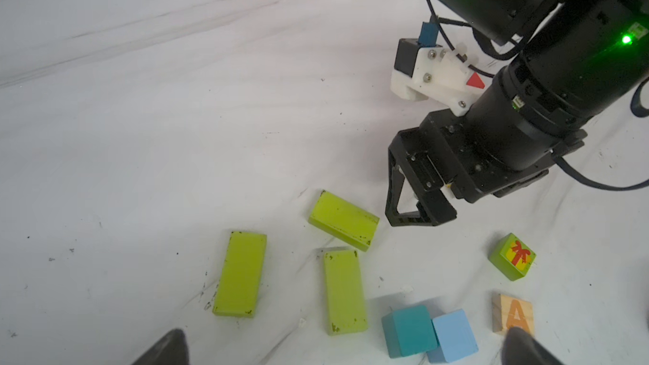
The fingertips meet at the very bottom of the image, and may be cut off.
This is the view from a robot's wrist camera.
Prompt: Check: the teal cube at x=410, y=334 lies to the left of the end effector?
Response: no

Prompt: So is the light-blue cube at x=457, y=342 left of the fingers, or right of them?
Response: right

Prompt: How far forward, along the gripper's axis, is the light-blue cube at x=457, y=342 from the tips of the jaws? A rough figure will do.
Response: approx. 10 centimetres

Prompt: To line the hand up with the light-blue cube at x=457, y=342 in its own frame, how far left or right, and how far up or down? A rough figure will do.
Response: 9 centimetres to the right, 14 centimetres down

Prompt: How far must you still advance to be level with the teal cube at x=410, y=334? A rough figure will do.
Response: approx. 10 centimetres

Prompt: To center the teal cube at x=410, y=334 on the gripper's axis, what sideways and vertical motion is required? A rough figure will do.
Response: 5 centimetres to the right, 13 centimetres down

